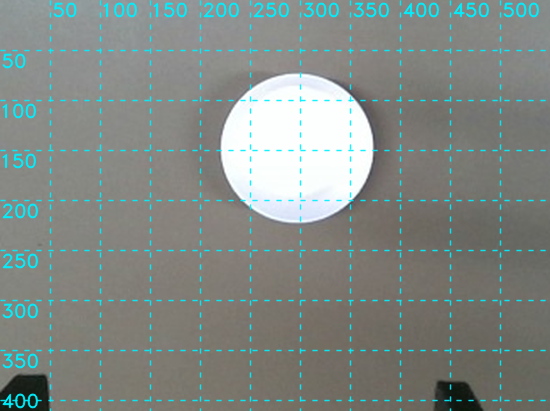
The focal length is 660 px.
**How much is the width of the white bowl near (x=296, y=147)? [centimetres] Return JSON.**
{"result_cm": 12.8}

